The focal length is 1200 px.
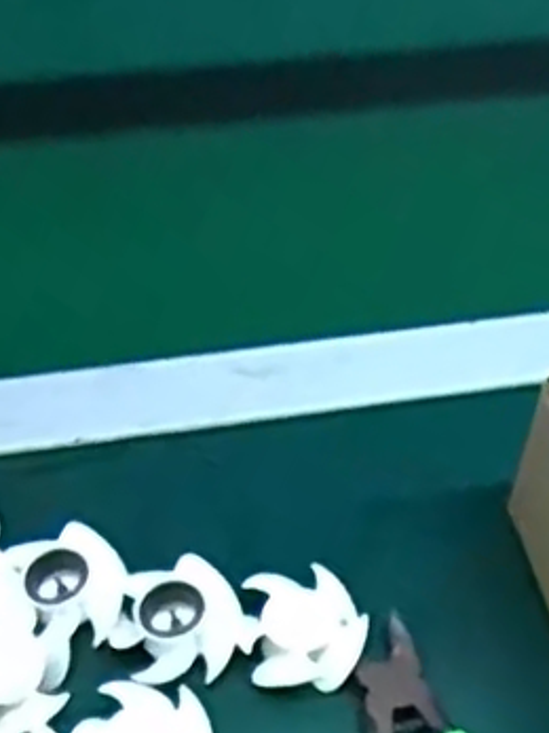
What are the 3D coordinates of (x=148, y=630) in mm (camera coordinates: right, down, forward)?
(-43, 89, 403)

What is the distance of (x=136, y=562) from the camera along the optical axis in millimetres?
421

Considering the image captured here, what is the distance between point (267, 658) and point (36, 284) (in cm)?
25.1

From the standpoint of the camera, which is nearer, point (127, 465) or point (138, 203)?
point (127, 465)

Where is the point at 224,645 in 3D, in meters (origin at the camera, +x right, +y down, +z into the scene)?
(-0.017, 0.094, 0.401)

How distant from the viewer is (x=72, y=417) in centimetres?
48.8

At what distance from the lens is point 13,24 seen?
84.5 cm

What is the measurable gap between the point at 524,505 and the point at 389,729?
0.346ft

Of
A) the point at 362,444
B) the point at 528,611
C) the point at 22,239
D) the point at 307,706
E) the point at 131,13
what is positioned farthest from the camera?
the point at 131,13

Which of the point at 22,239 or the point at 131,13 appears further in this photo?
the point at 131,13

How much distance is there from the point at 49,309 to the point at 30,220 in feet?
0.143

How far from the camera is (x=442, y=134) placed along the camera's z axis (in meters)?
0.620

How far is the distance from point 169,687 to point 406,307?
0.301 metres

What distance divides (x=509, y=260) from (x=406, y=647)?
291 mm

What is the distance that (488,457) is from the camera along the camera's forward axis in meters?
0.486

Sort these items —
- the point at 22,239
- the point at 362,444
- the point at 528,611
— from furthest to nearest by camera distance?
1. the point at 22,239
2. the point at 362,444
3. the point at 528,611

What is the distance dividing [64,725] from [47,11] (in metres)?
0.602

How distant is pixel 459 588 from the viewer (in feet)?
1.446

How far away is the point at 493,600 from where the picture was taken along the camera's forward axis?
439 mm

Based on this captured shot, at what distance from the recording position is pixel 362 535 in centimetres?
45.0

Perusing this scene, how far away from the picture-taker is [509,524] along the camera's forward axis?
1.519 ft

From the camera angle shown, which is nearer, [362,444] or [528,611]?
[528,611]

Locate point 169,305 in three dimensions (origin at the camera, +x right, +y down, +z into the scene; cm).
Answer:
(-5.3, -3.1, 60.5)
